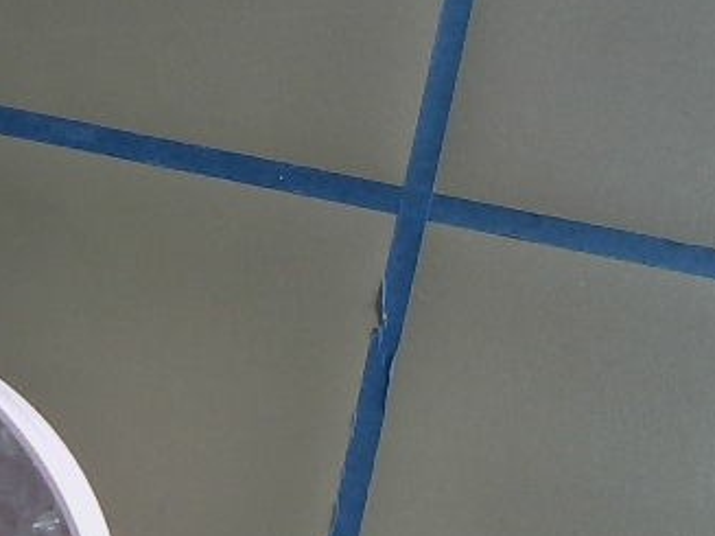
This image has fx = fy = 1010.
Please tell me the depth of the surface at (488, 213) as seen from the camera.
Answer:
349 mm
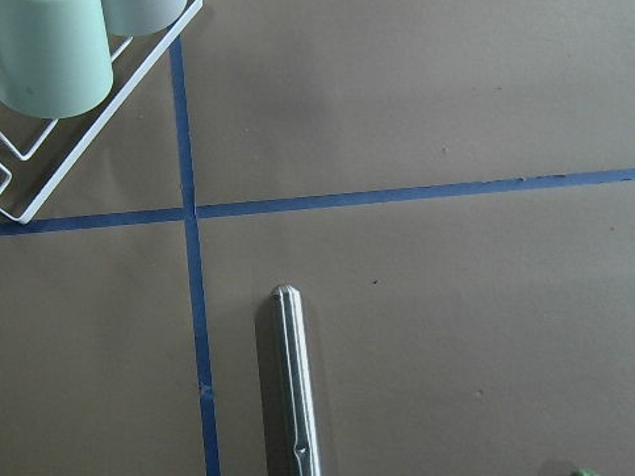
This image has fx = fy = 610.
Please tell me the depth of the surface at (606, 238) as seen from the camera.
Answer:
502 mm
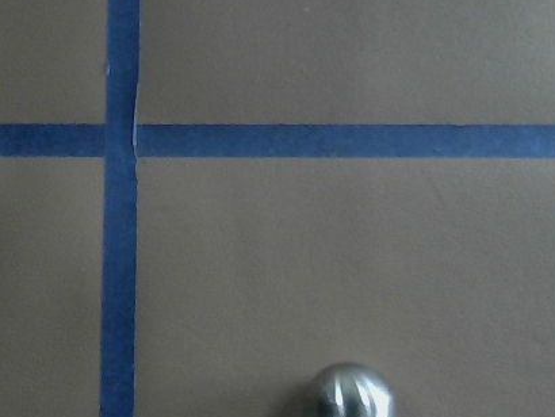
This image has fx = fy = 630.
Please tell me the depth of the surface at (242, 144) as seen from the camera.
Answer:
185 mm
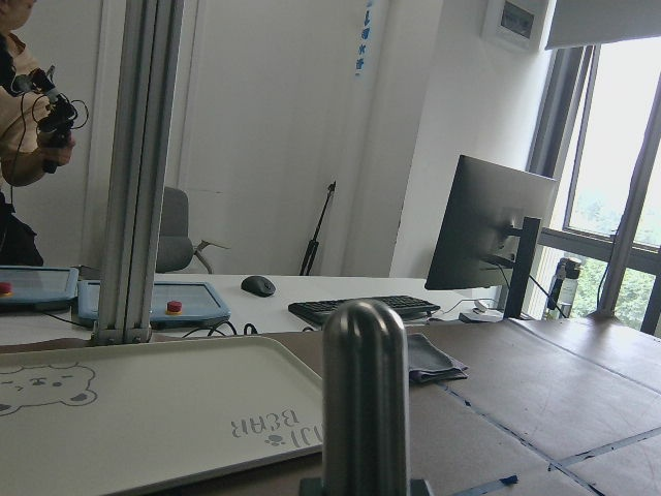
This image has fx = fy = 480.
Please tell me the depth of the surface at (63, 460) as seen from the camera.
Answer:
399 mm
